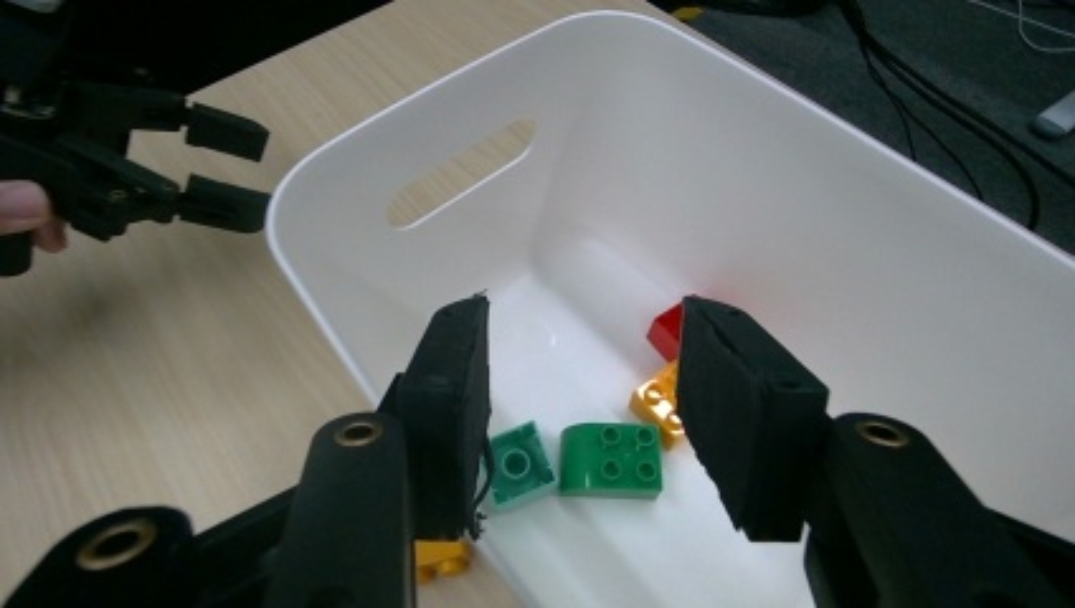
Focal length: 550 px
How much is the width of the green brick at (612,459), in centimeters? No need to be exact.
5 cm
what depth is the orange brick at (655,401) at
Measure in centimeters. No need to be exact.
27 cm
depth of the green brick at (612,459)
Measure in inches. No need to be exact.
10 in
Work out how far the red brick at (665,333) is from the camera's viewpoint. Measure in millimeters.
291 mm
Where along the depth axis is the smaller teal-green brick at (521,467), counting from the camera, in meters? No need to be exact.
0.26 m
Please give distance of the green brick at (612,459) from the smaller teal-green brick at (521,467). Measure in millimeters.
43 mm
